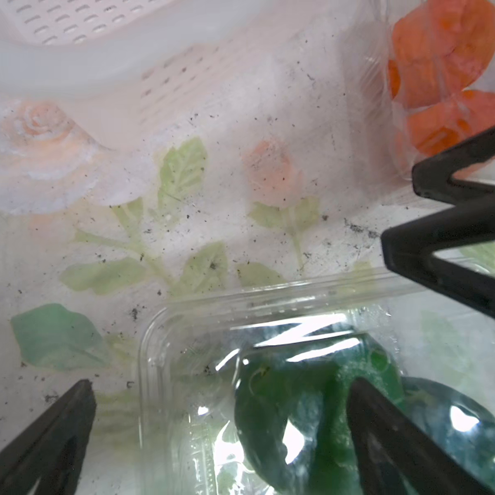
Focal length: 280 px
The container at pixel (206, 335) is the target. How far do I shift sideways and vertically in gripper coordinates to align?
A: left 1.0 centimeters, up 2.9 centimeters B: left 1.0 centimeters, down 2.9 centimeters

B

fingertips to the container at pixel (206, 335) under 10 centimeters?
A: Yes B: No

A

